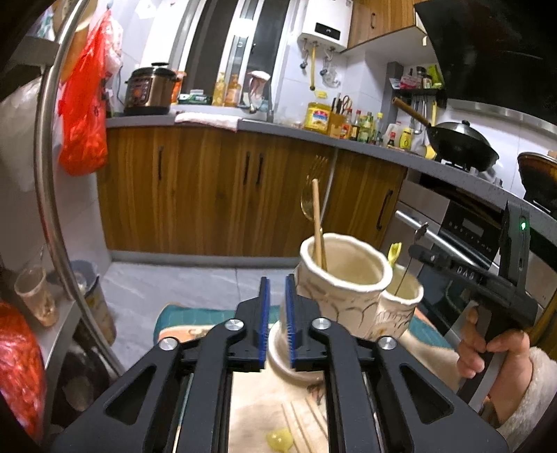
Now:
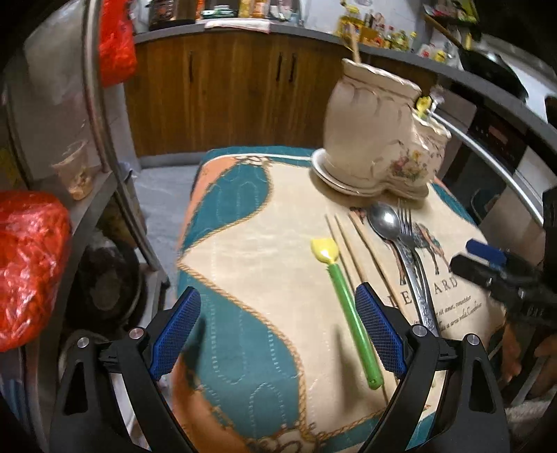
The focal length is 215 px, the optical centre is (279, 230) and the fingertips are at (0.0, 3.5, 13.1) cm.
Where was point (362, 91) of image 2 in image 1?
[322, 303]
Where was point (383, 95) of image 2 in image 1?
[344, 307]
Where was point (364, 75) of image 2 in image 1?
[323, 284]
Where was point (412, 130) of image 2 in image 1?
[378, 313]
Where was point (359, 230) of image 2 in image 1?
[315, 415]
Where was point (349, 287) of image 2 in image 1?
out of view
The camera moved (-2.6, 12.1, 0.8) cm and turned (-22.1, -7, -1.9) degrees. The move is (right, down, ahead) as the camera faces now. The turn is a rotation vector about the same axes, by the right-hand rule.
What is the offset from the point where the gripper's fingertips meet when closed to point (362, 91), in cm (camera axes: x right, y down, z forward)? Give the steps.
Same point in image 1: (322, 303)
Lens distortion: too large to triangulate
Estimated depth ~ 15.5 cm
Right of the camera ~ 7.6 cm
Down from the camera ~ -12.7 cm
Offset = (right, down, depth) - fingertips = (7.6, -12.7, 15.5) - (0.0, 3.5, 13.1) = (7.6, -16.2, 2.4) cm
Is that point where the fingertips would close? no
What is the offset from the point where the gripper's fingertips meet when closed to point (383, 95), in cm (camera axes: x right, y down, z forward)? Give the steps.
Same point in image 1: (344, 307)
Lens distortion: too large to triangulate
Estimated depth ~ 14.8 cm
Right of the camera ~ 9.3 cm
Down from the camera ~ -12.1 cm
Offset = (right, down, depth) - fingertips = (9.3, -12.1, 14.8) - (0.0, 3.5, 13.1) = (9.3, -15.6, 1.7) cm
Is that point where the fingertips would close? no
